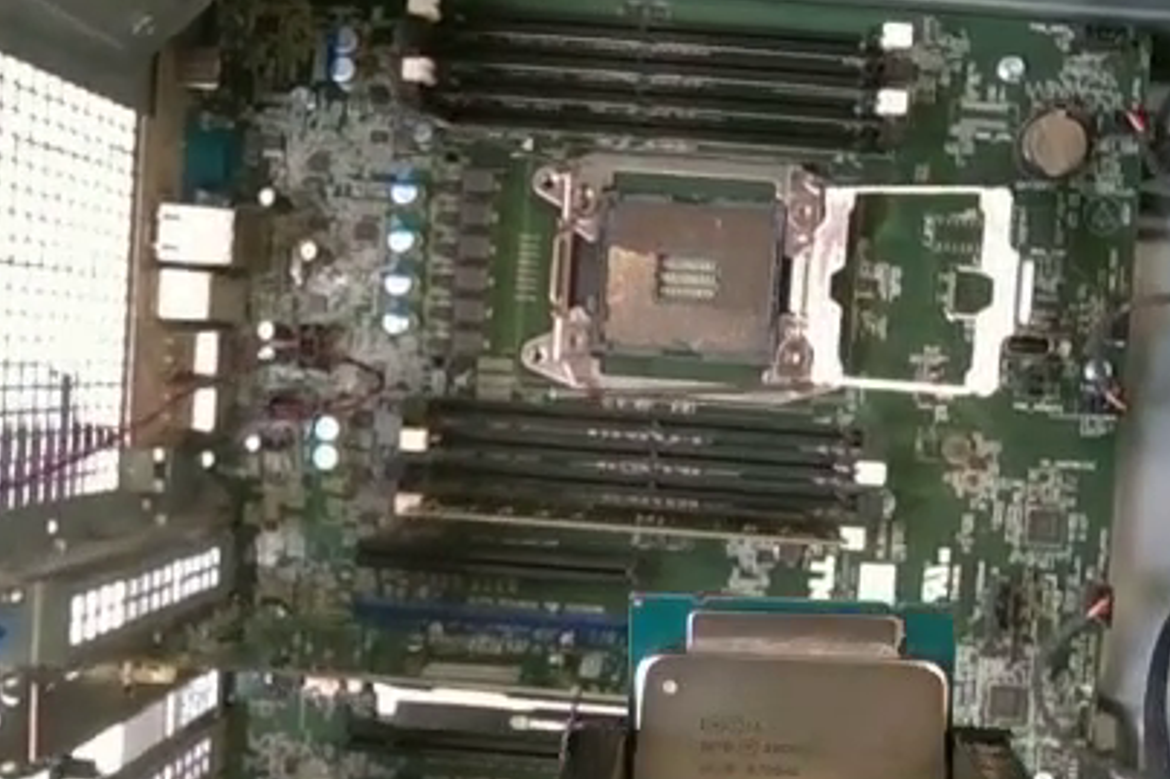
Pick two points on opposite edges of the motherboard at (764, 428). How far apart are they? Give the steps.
Actual size ≈ 28.6 cm
Edges: (235, 413), (1112, 439)
Apparent size = √((1112 − 235)² + (439 − 413)²) = 877 px
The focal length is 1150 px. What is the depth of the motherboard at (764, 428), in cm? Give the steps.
Distance from the camera = focal length × actual size / apparent size = 1150 × 28.6 / 877 = 37.5 cm
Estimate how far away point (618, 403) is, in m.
0.372
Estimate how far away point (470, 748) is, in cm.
37.3
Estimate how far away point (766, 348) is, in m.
0.369
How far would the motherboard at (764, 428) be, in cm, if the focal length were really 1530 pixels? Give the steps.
Distance from the camera = focal length × actual size / apparent size = 1530 × 28.6 / 877 = 49.9 cm
